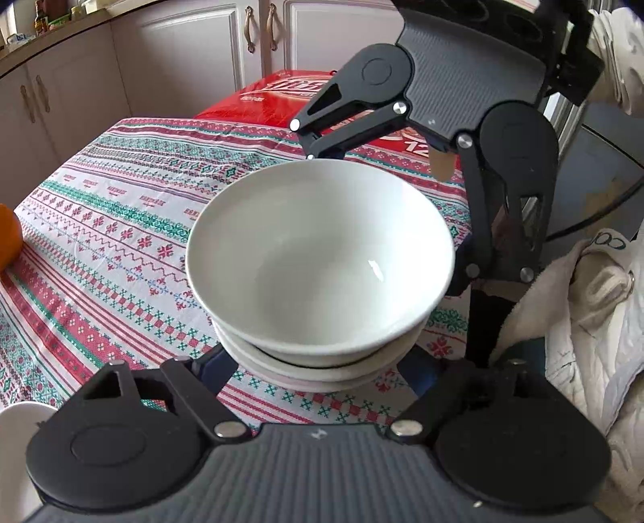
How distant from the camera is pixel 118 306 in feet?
0.646

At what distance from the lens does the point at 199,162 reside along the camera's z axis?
31.4cm

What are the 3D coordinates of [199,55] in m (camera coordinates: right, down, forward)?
(-0.362, -0.652, 0.684)

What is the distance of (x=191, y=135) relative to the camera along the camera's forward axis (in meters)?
0.361

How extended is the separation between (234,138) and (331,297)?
0.296 meters

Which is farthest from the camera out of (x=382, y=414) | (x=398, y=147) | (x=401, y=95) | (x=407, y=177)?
(x=398, y=147)

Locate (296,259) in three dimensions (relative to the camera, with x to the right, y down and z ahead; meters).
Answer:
(-0.012, -0.006, 0.161)

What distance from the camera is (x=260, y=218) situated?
0.512ft

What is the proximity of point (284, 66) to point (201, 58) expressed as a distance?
27.4 centimetres

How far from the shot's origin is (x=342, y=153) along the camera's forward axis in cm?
17.0

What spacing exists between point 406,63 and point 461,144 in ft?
0.181

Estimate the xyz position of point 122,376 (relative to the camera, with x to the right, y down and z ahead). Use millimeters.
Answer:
(-63, 34, 77)

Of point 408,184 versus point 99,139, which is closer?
point 408,184

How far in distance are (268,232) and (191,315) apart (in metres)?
0.090

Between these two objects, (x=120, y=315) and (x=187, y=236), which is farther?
(x=187, y=236)

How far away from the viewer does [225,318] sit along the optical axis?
3.98 inches

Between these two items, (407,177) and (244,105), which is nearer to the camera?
(407,177)

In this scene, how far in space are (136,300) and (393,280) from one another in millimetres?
188

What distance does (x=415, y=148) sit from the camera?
14.96 inches

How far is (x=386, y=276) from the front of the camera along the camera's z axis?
6.01 inches

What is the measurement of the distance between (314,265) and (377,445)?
0.116m

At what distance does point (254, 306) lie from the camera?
13.9cm

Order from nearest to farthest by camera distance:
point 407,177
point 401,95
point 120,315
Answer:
1. point 401,95
2. point 120,315
3. point 407,177
